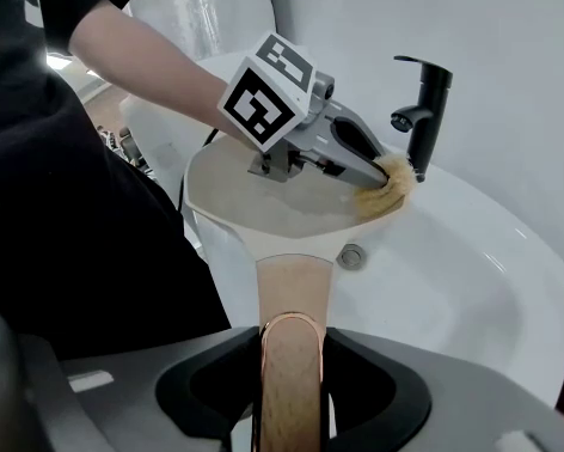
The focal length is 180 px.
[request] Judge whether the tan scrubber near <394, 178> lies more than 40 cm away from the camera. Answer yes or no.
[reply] No.
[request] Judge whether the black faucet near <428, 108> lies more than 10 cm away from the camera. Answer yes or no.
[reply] Yes.
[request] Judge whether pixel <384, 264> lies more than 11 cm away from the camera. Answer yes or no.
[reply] Yes.
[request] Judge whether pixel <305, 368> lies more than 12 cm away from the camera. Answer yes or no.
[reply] No.
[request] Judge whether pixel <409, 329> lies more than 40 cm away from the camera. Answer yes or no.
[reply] No.
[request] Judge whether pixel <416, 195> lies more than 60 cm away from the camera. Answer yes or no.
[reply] No.
